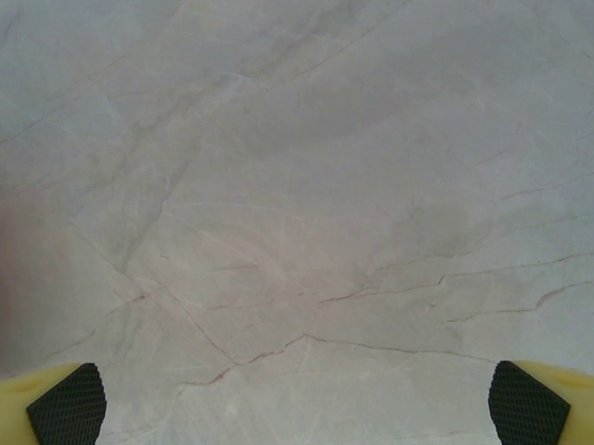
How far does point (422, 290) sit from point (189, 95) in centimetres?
13.7

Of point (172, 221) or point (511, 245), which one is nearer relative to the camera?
point (511, 245)

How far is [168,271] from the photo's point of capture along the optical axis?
200 mm

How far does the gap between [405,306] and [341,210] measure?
0.153 ft

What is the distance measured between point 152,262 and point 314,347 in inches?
3.45

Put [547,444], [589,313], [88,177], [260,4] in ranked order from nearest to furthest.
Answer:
[547,444], [589,313], [260,4], [88,177]

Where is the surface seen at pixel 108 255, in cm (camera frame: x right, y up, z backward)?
(-9.5, -1.6, -21.0)

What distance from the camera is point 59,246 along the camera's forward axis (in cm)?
21.9

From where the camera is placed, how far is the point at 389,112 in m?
0.173

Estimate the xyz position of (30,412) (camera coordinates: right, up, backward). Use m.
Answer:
(-0.045, -0.032, -0.069)

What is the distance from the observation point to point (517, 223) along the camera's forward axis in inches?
6.23

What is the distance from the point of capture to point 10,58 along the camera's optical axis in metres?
0.232

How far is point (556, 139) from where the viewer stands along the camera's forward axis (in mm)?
155

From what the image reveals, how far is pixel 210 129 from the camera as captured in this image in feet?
0.641

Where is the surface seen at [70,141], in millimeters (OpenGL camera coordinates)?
(-120, 43, -219)

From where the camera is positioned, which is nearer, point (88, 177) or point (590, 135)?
point (590, 135)

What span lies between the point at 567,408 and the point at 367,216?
0.111 metres

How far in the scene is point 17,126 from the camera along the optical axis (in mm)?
230

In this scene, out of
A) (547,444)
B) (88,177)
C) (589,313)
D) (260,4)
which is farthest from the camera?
(88,177)

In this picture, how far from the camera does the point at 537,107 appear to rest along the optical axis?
0.516 feet

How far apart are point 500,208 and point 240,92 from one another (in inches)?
4.74

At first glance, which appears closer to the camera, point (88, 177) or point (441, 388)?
point (441, 388)

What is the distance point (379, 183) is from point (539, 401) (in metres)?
0.109
